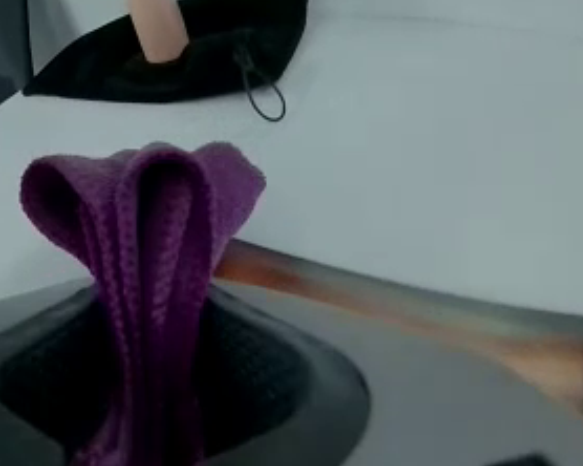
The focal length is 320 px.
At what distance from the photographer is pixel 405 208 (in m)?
0.18

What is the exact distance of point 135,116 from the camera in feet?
0.81

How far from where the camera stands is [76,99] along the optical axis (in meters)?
0.27

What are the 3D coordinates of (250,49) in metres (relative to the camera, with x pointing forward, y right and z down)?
(0.217, -0.024, -0.138)

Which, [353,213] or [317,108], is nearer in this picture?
[353,213]

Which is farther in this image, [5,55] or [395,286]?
[5,55]

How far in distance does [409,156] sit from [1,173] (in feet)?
1.09

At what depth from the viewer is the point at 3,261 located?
15.7cm

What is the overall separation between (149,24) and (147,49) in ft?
0.11

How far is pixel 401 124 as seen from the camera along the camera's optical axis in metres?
0.22

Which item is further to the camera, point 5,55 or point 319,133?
point 5,55

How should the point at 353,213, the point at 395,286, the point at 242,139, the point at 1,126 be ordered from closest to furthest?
the point at 395,286, the point at 353,213, the point at 242,139, the point at 1,126

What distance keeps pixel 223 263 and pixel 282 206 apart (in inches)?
1.90

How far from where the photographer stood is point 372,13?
1.070ft

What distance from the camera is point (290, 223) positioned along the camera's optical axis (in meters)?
0.18

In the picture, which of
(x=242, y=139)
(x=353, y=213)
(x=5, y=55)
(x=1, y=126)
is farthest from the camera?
(x=5, y=55)

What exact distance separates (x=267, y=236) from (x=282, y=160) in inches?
2.30

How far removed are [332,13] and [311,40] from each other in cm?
7.2

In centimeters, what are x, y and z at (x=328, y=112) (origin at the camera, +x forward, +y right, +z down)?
(23.5, 3.1, -8.7)

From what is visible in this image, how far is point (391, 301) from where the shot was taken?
0.497 feet

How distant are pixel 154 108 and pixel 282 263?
0.630 ft

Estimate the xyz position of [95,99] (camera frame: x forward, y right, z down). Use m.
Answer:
(0.267, -0.202, -0.133)

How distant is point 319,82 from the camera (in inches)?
10.19
